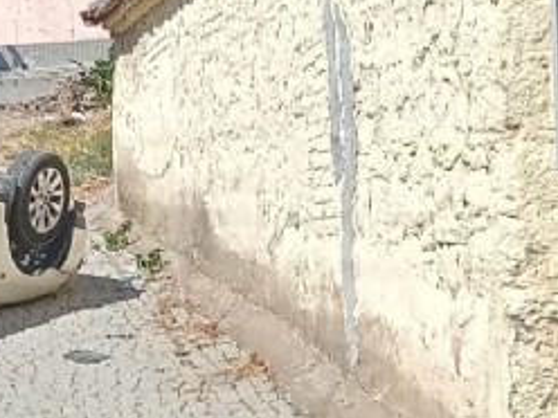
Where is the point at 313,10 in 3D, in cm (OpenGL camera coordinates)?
(17, 96, -729)

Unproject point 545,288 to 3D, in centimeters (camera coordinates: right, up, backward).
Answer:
(87, -26, -512)

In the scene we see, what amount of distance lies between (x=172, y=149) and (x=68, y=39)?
1470 centimetres

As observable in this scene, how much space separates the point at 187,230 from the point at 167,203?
2.24 feet

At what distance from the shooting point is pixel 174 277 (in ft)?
34.7

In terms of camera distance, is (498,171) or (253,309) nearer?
(498,171)

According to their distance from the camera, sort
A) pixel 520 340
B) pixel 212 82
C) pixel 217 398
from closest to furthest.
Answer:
pixel 520 340 < pixel 217 398 < pixel 212 82

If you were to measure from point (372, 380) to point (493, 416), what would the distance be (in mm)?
1446

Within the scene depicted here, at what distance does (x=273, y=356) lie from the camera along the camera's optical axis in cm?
807

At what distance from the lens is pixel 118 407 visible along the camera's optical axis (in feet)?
25.1

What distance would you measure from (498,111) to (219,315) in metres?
4.42

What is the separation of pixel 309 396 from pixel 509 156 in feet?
8.08

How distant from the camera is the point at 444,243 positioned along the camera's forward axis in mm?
5745

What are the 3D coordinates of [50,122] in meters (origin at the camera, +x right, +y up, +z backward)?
(-2.86, 1.08, -18.76)

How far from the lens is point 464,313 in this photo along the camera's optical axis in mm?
5542

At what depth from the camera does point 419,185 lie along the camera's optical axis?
19.7ft

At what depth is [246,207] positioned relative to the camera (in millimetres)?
8911

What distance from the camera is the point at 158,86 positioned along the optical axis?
11.3m

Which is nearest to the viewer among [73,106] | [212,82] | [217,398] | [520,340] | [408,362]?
[520,340]

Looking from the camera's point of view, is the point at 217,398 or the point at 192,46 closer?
the point at 217,398

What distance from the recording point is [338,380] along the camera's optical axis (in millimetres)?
7088

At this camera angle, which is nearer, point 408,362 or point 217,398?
point 408,362

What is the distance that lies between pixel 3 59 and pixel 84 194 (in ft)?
26.1
